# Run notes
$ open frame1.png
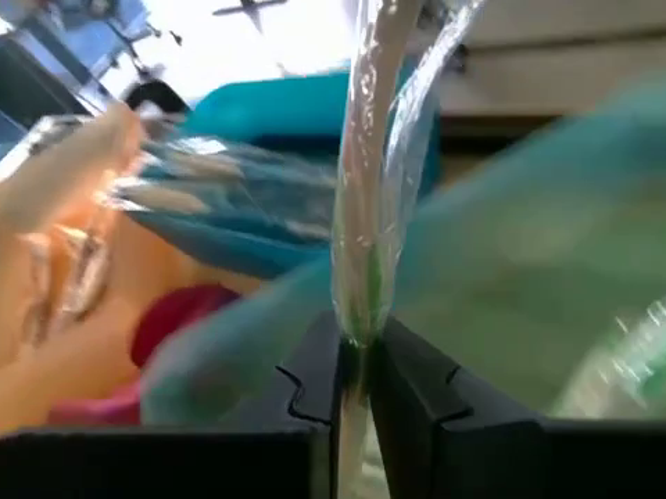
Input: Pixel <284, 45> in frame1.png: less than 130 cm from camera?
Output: No.
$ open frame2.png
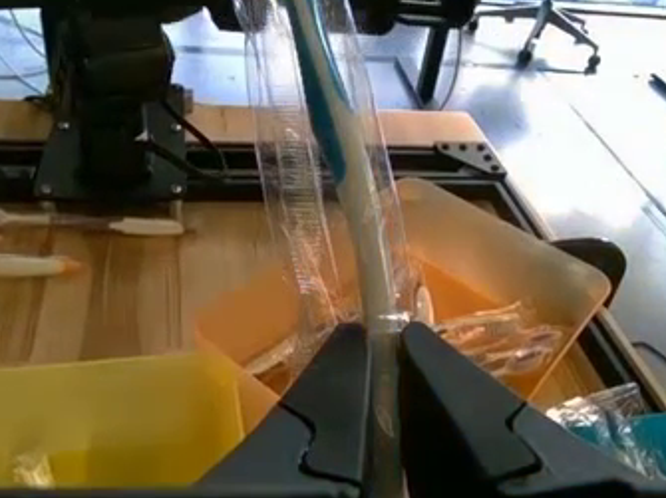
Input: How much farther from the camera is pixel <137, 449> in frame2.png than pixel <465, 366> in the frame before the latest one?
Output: 18.3 cm.
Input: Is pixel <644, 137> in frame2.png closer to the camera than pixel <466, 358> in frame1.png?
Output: No.
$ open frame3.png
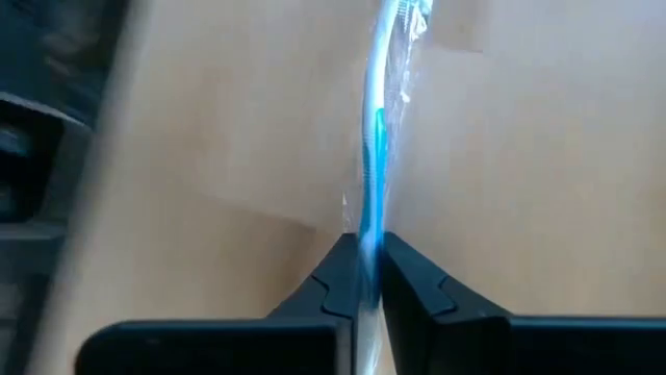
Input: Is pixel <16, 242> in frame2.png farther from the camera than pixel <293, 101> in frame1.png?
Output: Yes.
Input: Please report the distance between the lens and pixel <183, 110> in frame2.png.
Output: Approximately 66.6 cm.
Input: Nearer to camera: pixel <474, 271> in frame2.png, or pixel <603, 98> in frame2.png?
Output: Pixel <474, 271> in frame2.png.
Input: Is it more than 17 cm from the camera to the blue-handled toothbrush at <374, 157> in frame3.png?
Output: No.
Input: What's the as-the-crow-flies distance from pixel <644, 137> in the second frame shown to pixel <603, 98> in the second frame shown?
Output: Approximately 37.5 cm.
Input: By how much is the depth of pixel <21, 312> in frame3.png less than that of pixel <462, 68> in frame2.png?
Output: 298.0 cm.
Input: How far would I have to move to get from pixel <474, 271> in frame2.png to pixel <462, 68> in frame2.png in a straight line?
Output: Approximately 277.2 cm.
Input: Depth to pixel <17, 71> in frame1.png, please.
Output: Approximately 280.2 cm.
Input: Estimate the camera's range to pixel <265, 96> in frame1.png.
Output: Approximately 32.2 cm.
